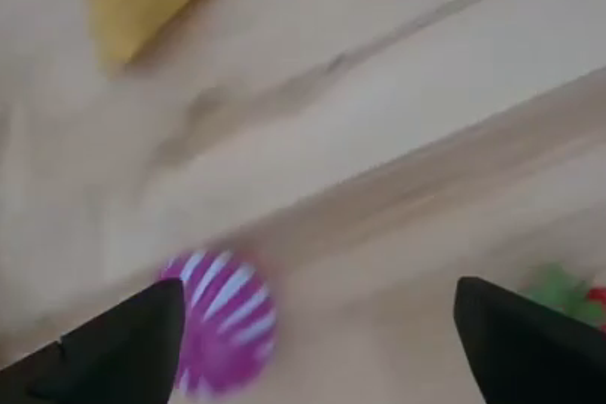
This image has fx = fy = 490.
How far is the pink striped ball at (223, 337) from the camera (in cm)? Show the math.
Real span ≈ 5.1 cm
Edge pixels: (213, 253), (230, 390)
Apparent span = √((230 − 213)² + (390 − 253)²) = 138 px
Distance from the camera = focal length × real span / apparent span = 490 × 5.1 / 138 = 18.1 cm
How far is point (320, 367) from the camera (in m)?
0.21
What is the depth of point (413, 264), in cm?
19.6
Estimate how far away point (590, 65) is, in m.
0.18
